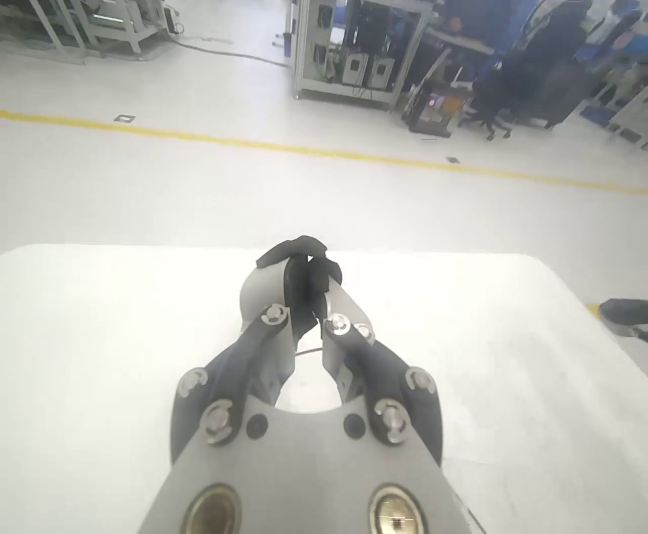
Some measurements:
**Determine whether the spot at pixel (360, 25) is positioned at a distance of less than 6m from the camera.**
Yes

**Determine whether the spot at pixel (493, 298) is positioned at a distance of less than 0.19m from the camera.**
No

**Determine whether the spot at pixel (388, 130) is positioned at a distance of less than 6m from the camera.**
Yes

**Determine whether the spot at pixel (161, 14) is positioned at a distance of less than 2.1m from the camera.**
No

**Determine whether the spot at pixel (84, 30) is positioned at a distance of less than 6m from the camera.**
Yes

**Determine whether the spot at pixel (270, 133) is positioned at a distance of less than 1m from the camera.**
No

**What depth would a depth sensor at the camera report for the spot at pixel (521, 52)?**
Roughly 2.55m

